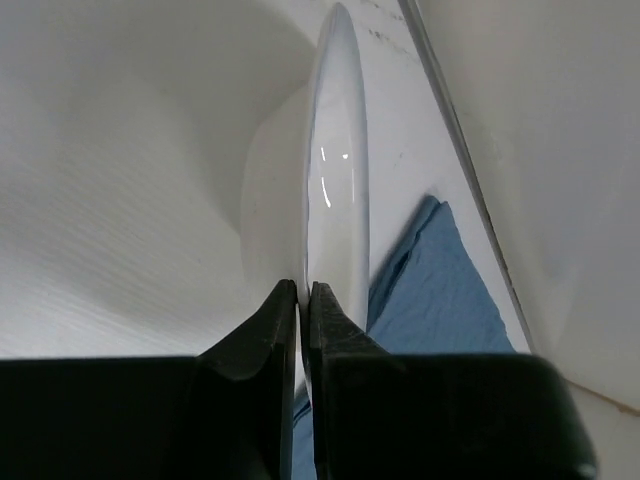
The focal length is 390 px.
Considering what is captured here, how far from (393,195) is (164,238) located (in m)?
0.197

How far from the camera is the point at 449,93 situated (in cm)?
36.6

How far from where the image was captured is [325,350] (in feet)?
0.263

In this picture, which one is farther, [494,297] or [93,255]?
[494,297]

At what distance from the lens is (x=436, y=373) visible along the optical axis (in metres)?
0.033

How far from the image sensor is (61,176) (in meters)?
0.178

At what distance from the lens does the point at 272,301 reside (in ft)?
0.385

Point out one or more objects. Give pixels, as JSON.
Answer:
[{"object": "bowl", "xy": [334, 200]}]

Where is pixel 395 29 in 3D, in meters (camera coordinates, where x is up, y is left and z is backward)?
(0.160, -0.054, -0.288)

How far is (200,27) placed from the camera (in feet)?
0.654

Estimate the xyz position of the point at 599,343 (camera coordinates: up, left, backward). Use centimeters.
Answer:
(-16.0, -45.1, -63.1)

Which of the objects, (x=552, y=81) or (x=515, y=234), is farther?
(x=515, y=234)

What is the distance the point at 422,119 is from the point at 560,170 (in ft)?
0.480

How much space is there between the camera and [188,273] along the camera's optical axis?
0.765 feet

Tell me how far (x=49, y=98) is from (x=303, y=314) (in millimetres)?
147

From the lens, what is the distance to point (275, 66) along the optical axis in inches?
9.17

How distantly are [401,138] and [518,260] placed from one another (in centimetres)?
33.5

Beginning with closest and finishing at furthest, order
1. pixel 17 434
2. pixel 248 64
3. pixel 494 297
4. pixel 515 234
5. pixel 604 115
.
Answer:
pixel 17 434 → pixel 248 64 → pixel 604 115 → pixel 515 234 → pixel 494 297
